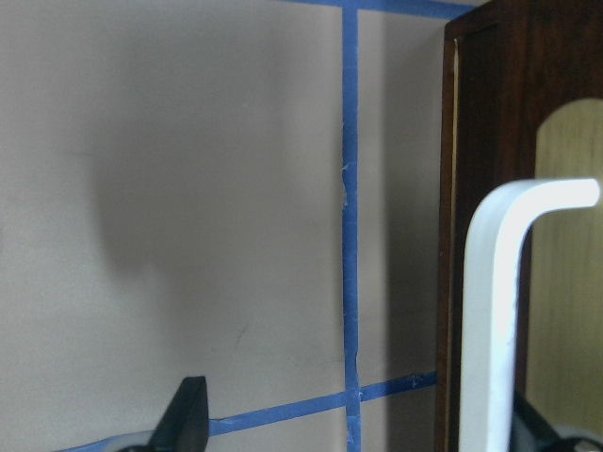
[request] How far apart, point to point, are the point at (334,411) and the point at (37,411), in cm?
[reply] 16.8 cm
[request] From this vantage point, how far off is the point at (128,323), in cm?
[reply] 23.3 cm
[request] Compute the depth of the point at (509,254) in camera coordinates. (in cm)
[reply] 13.8 cm
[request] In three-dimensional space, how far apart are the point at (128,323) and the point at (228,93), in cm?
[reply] 13.4 cm
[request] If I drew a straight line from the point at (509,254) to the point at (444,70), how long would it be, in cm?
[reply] 17.6 cm
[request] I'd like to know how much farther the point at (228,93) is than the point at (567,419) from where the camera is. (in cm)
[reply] 7.3 cm
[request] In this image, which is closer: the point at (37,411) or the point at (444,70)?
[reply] the point at (37,411)
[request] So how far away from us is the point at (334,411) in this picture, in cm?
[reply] 28.0 cm
